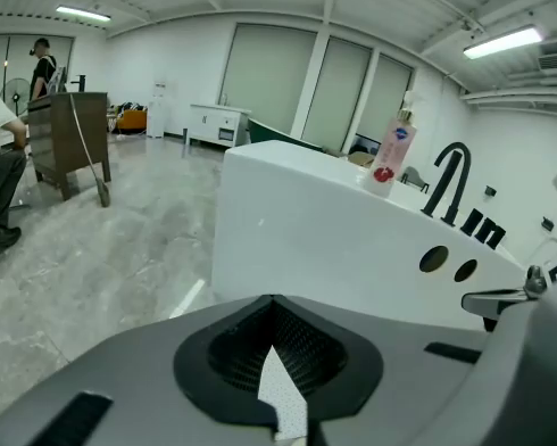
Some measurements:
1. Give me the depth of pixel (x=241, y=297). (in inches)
25.7
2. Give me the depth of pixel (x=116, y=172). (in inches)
51.1
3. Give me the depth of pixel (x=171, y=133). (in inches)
126.8
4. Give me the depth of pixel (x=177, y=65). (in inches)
95.9
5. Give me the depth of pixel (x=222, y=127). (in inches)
101.8
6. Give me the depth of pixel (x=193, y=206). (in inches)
46.1
